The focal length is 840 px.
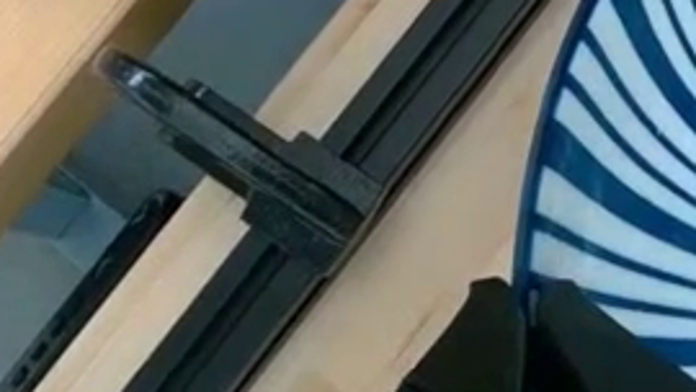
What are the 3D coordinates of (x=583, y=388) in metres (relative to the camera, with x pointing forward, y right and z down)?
(0.074, 0.021, 0.017)

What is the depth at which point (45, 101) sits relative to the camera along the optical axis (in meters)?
0.259

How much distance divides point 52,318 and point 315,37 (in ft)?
0.371

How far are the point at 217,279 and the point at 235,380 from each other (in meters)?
0.026

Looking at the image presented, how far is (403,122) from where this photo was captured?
21.3 centimetres

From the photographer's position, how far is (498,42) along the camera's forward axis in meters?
0.216

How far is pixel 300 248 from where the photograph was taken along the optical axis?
20.4 centimetres

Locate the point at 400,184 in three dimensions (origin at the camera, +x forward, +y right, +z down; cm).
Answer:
(22.1, 1.5, -0.3)

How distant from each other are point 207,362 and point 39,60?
11.2 cm

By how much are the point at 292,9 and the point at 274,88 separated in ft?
0.095

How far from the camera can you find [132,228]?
253mm

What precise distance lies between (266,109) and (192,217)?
0.119 feet

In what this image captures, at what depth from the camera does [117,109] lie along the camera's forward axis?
268 mm

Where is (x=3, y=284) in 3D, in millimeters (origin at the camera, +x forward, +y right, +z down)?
(270, -106, 28)

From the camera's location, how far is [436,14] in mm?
215

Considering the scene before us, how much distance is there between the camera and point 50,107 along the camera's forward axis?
260 millimetres

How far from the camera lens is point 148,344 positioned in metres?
0.229
